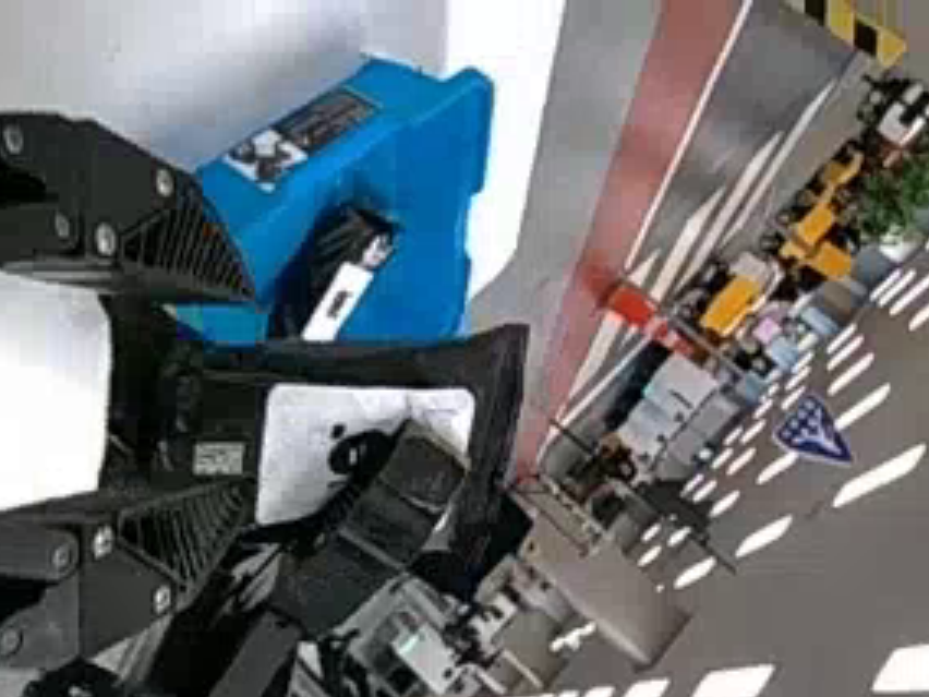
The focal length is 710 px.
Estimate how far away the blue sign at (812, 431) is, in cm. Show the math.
Physical span ~ 45.1 cm
Edge pixels: (790, 413), (850, 462)
Span in pixels = sqrt((850 - 790)**2 + (462 - 413)**2) = 77 px
Depth = focal length * physical span / span in pixels = 710 * 45.1 / 77 = 415.9 cm
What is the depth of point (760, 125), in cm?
507.3
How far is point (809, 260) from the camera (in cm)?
906.2
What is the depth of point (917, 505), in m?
4.59
